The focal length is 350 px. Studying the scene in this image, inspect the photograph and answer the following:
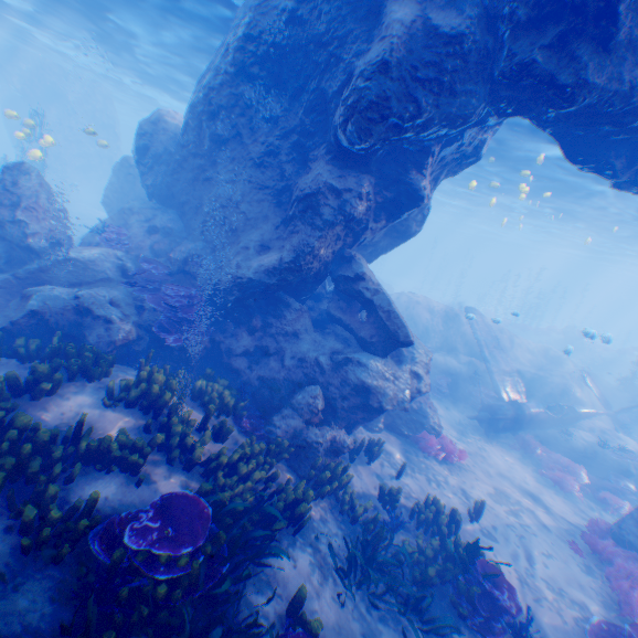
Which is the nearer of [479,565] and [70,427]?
[70,427]

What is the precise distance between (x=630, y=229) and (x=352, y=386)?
31.7 m

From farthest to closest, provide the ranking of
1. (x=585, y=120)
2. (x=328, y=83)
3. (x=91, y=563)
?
1. (x=328, y=83)
2. (x=585, y=120)
3. (x=91, y=563)

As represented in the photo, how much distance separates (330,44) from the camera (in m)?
8.67

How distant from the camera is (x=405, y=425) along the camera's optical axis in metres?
12.5

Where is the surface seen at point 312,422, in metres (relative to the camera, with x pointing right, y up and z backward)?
(-0.16, -2.70, -9.39)

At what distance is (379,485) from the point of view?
9.34 metres

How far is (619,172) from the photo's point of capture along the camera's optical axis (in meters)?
8.91

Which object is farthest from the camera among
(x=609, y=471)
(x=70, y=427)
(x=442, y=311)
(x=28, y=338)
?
(x=442, y=311)

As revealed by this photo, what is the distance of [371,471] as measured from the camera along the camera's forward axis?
10.2 m

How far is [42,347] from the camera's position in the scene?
8549mm

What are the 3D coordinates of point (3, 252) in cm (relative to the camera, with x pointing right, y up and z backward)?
(-973, 208, -1088)

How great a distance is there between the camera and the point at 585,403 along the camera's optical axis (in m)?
19.0

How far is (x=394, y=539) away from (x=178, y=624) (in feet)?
18.7

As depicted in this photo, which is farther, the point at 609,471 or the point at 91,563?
the point at 609,471

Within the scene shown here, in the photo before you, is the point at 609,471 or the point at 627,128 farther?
the point at 609,471

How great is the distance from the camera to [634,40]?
20.4ft

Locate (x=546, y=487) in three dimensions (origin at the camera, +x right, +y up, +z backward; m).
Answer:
(8.76, -6.44, -13.75)

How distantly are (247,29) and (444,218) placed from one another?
194 ft

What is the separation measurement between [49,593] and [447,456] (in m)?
10.9

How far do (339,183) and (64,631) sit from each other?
9.24 meters

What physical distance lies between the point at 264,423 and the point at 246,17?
36.6ft

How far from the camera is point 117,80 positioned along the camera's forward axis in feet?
107
